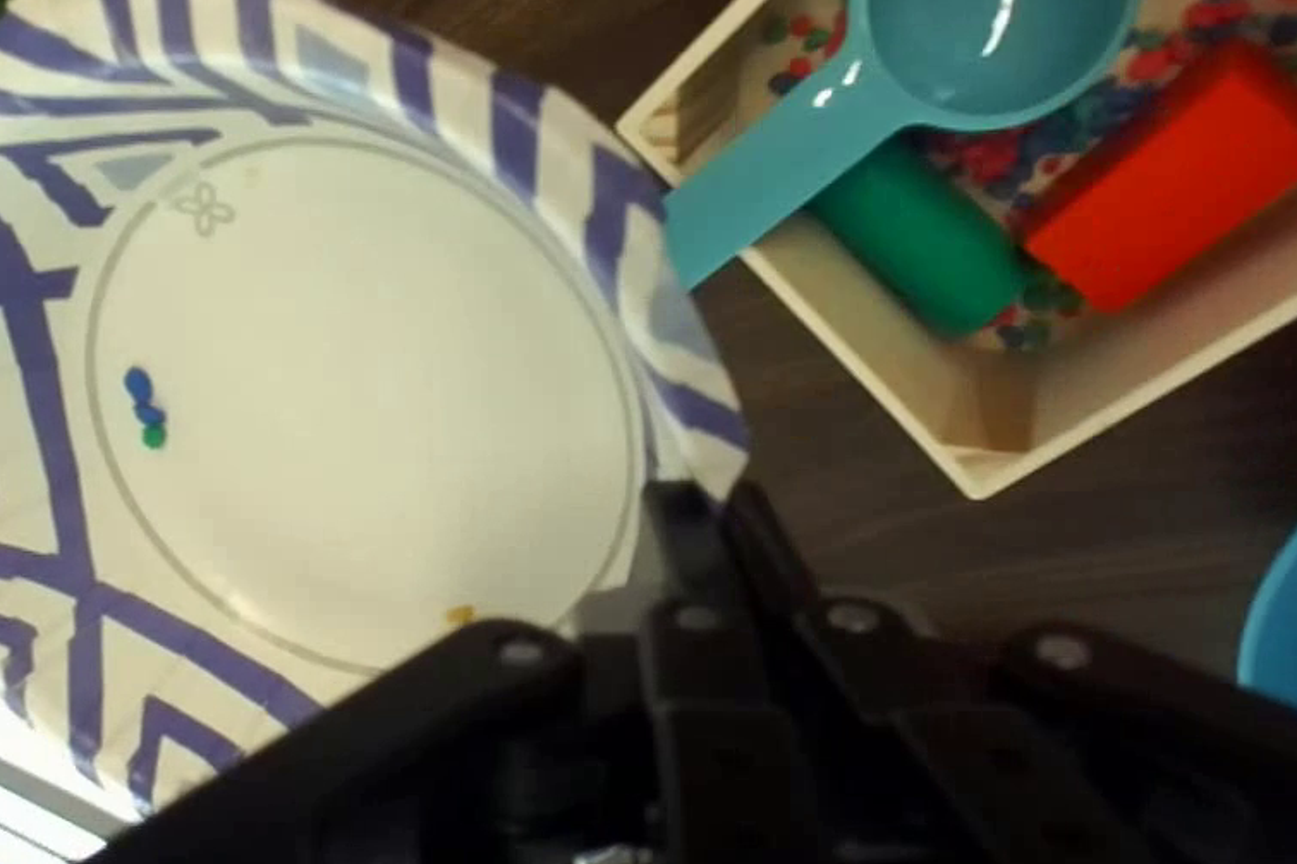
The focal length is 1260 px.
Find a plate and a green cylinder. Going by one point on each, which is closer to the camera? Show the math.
Plate: at (280, 365), depth ≈ 22.2 cm
Green cylinder: at (899, 213), depth ≈ 32.3 cm
Comparison: 22.2 < 32.3
Answer: plate
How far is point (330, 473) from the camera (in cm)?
22.7
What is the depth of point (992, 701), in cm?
11.4
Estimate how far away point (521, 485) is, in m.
0.215
